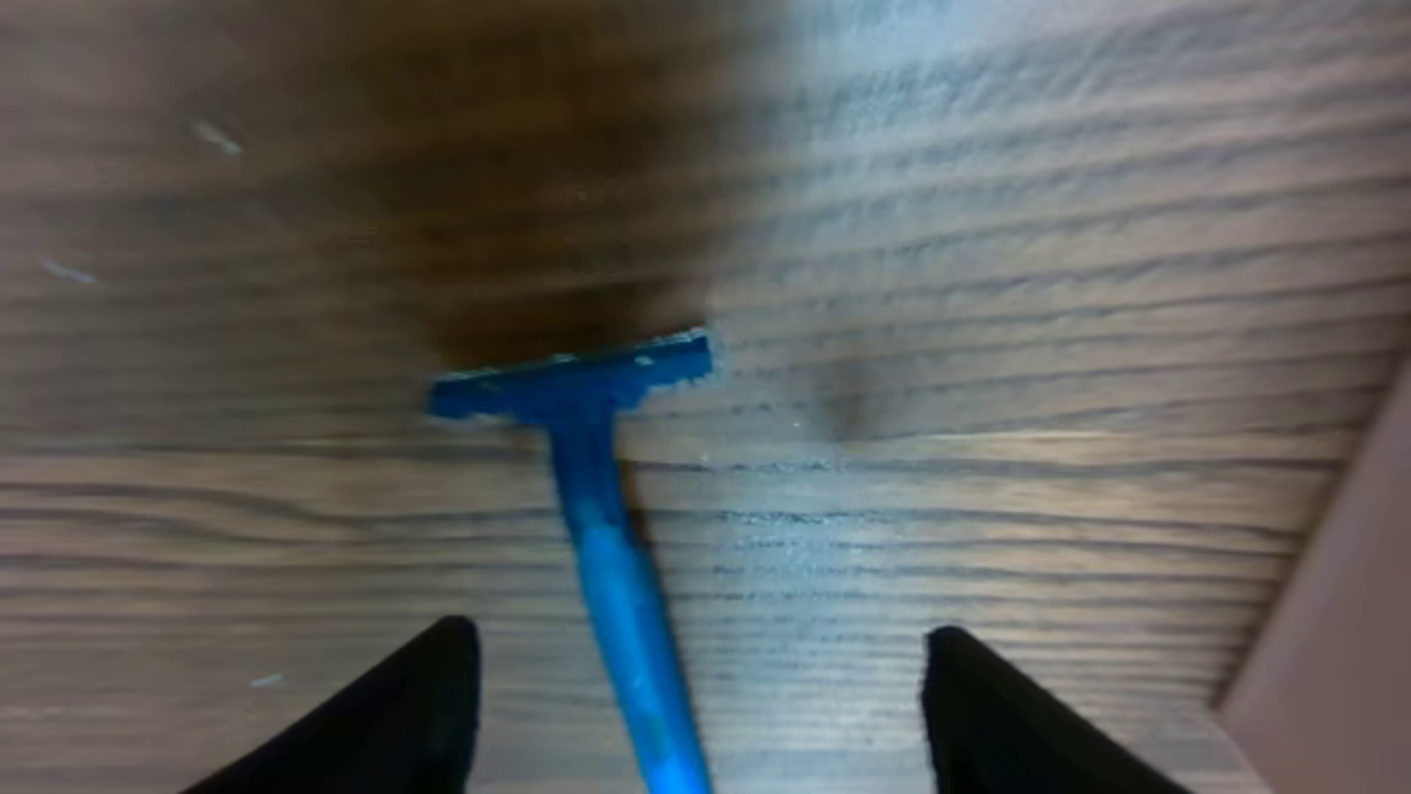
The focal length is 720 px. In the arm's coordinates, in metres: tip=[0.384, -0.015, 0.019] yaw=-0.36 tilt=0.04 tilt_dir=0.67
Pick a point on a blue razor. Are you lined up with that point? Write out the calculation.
Blue razor: pixel (565, 393)
Going straight down, the gripper lands at: (703, 523)
Gap right in the picture ≈ -0.021 m
Gap up in the picture ≈ 0.026 m
Picture right, in the arm's axes = (cos(yaw), sin(yaw)) = (cos(-0.36), sin(-0.36)) = (0.936, -0.352)
Picture up, in the arm's axes = (-sin(yaw), cos(yaw)) = (0.352, 0.936)
Move = gap right * picture right + gap up * picture up = -0.021 * (0.936, -0.352) + 0.026 * (0.352, 0.936) = (-0.011, 0.032) m
New position = tip + move = (0.384, -0.015) + (-0.011, 0.032) = (0.373, 0.017) m
Length of the move = sqrt((-0.011)^2 + 0.032^2) = 0.034 m
Lined up (within 0.02 m)? 0.034 >= 0.02, so no
